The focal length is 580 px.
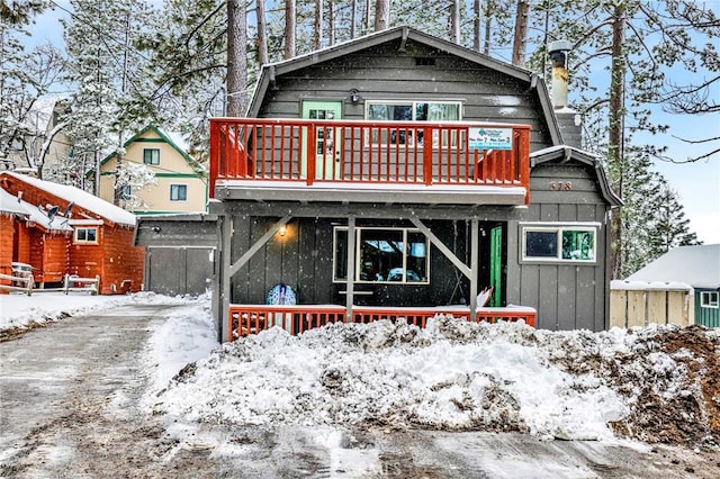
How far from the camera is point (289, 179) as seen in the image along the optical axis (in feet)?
29.4

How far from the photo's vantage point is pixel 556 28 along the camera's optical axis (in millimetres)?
21359

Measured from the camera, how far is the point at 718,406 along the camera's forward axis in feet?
20.9

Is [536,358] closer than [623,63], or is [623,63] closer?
[536,358]

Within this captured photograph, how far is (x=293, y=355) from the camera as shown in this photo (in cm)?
762

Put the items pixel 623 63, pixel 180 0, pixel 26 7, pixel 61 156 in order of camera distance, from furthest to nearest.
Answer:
pixel 61 156
pixel 623 63
pixel 180 0
pixel 26 7

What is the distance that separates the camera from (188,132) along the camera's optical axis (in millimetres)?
24344

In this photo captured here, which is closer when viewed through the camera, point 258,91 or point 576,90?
point 258,91

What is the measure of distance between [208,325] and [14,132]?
71.4 ft

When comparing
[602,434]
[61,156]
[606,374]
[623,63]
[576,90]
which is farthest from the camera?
[61,156]

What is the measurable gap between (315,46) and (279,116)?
10412 millimetres

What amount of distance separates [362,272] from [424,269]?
1.28 m

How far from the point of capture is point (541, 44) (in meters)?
20.9

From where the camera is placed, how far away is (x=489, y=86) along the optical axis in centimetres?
1213

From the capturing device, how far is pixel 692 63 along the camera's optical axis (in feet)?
54.5

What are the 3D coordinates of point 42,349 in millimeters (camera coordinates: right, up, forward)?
(-5576, -1924, 10109)

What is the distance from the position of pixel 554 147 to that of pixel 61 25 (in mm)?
31031

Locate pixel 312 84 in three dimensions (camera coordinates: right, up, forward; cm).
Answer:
(-100, 323, 1202)

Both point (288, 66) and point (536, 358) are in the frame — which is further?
point (288, 66)

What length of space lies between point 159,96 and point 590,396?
1329 centimetres

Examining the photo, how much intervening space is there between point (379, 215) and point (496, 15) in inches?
597

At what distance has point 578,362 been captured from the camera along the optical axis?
24.6 ft

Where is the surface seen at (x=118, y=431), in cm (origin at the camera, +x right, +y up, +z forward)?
(-240, -191, 573)
